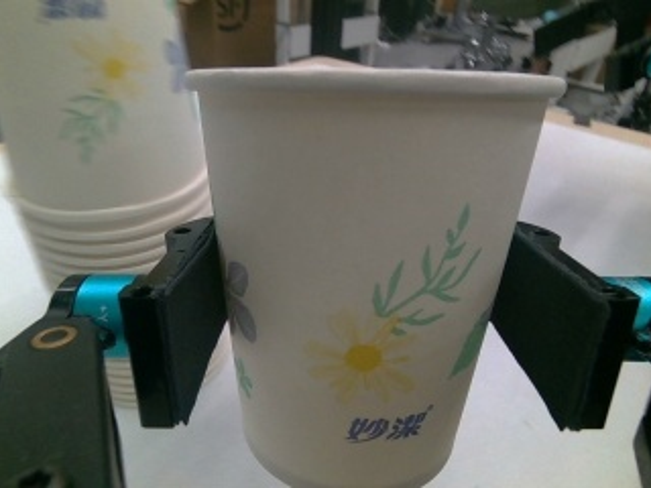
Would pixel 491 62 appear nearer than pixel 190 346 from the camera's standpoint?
No

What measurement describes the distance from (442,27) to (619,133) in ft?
13.91

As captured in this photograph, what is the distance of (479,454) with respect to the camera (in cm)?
18.8

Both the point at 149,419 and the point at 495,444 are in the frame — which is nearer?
the point at 149,419

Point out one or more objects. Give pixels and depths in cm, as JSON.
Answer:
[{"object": "paper cup", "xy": [365, 283], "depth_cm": 6.9}]

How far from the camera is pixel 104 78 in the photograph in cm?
12.2

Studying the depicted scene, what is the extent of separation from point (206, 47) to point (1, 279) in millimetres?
2483

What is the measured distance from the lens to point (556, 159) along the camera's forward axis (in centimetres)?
45.7

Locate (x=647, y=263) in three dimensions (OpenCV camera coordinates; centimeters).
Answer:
(22.7, 1.4, 31.3)

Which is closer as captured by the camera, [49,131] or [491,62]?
[49,131]

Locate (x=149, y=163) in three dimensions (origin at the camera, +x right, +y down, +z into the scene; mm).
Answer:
(-56, -26, 139)

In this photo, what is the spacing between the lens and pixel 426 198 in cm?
6.5

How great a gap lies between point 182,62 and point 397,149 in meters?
0.11

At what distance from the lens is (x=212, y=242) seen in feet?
0.29

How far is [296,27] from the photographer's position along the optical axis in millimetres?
2144

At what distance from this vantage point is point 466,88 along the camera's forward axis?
6.0 cm

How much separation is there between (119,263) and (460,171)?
0.12 metres

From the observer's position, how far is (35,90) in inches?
4.68
